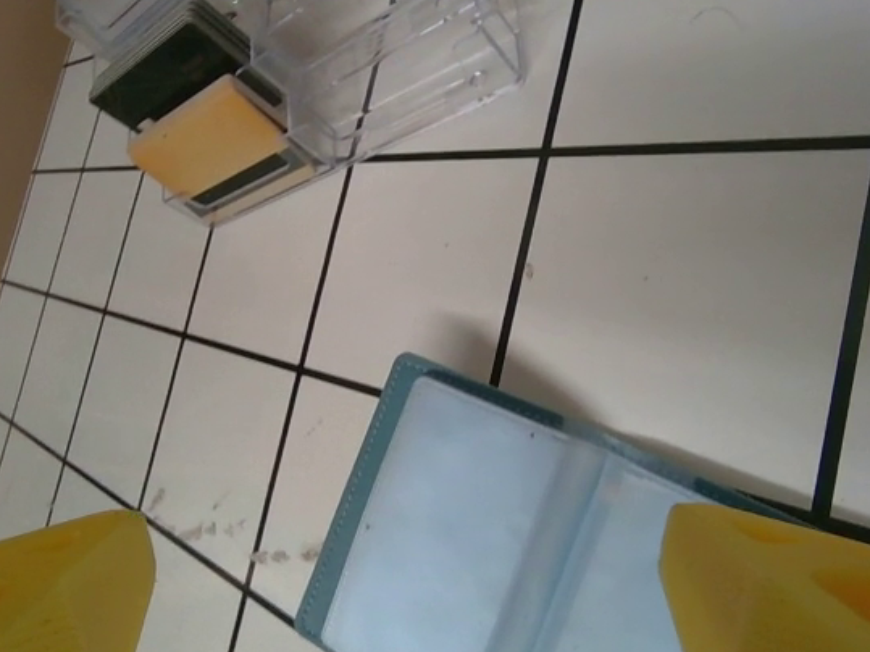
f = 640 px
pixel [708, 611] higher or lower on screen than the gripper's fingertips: lower
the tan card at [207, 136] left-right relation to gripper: left
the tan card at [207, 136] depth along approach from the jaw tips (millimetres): 223
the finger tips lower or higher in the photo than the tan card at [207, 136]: lower
